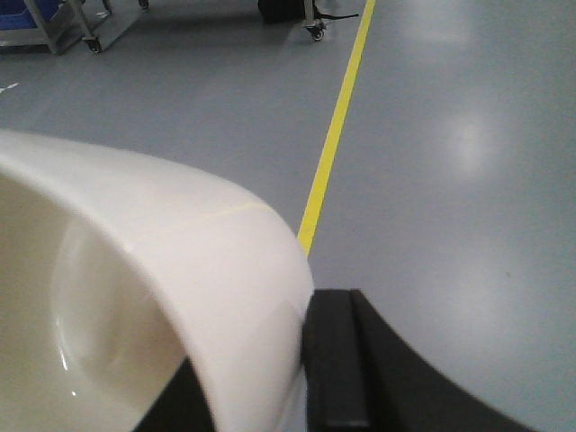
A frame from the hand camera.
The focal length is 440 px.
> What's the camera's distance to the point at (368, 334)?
About 94 mm from the camera.
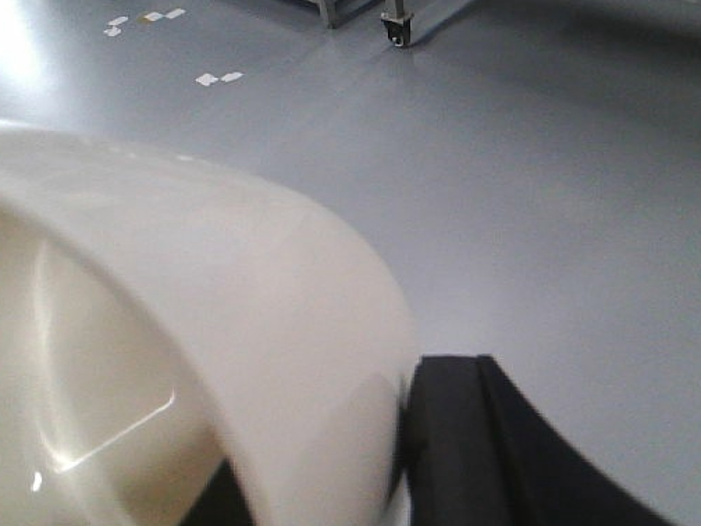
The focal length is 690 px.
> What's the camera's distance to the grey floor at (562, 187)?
About 1491 mm from the camera.
